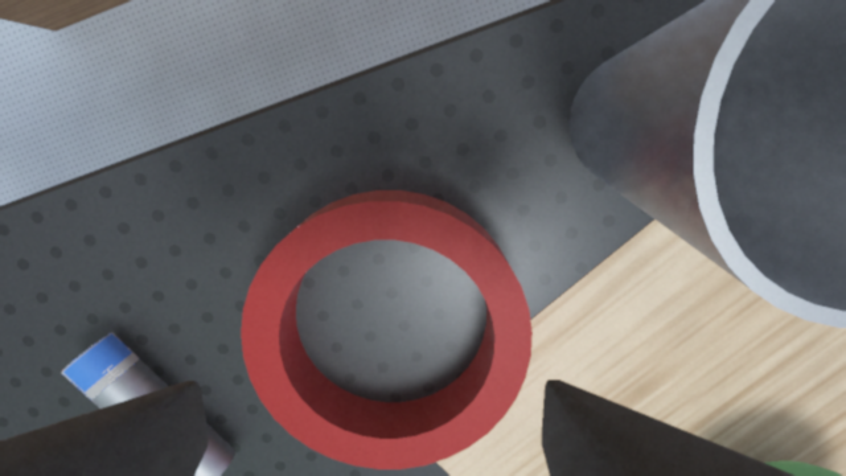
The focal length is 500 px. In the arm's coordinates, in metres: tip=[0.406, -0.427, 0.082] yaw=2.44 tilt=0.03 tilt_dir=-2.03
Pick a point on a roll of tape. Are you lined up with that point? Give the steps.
Roll of tape: pixel (360, 418)
Going straight down, the gripper lands at: (398, 271)
Gap right in the picture ≈ -0.014 m
Gap up in the picture ≈ -0.054 m
Picture right, in the arm's axes = (cos(yaw), sin(yaw)) = (cos(2.44), sin(2.44)) = (-0.764, 0.645)
Picture up, in the arm's axes = (-sin(yaw), cos(yaw)) = (-0.645, -0.764)
Move = gap right × picture right + gap up × picture up = -0.014 × (-0.764, 0.645) + (-0.054) × (-0.645, -0.764) = (0.046, 0.032) m
Target = tip + move = (0.406, -0.427) + (0.046, 0.032) = (0.452, -0.395) m
Distance to move = √(0.046² + 0.032²) = 0.056 m
Lined up (within 0.02 m)? 0.056 ≥ 0.02, so no
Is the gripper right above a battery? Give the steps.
Battery: pixel (128, 378)
Going straight down, the gripper lands at: (398, 271)
Gap right in the picture ≈ -0.102 m
Gap up in the picture ≈ -0.036 m
Picture right, in the arm's axes = (cos(yaw), sin(yaw)) = (cos(2.44), sin(2.44)) = (-0.764, 0.645)
Picture up, in the arm's axes = (-sin(yaw), cos(yaw)) = (-0.645, -0.764)
Move = gap right × picture right + gap up × picture up = -0.102 × (-0.764, 0.645) + (-0.036) × (-0.645, -0.764) = (0.101, -0.038) m
Target = tip + move = (0.406, -0.427) + (0.101, -0.038) = (0.507, -0.465) m
Distance to move = √(0.101² + (-0.038)²) = 0.108 m
Lined up (within 0.02 m)? 0.108 ≥ 0.02, so no
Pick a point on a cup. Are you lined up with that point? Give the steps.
Cup: pixel (756, 142)
Going straight down, the gripper lands at: (398, 271)
Gap right in the picture ≈ 0.109 m
Gap up in the picture ≈ 0.052 m
Picture right, in the arm's axes = (cos(yaw), sin(yaw)) = (cos(2.44), sin(2.44)) = (-0.764, 0.645)
Picture up, in the arm's axes = (-sin(yaw), cos(yaw)) = (-0.645, -0.764)
Move = gap right × picture right + gap up × picture up = 0.109 × (-0.764, 0.645) + 0.052 × (-0.645, -0.764) = (-0.117, 0.031) m
Target = tip + move = (0.406, -0.427) + (-0.117, 0.031) = (0.289, -0.396) m
Distance to move = √((-0.117)² + 0.031²) = 0.121 m
Lined up (within 0.02 m)? 0.121 ≥ 0.02, so no
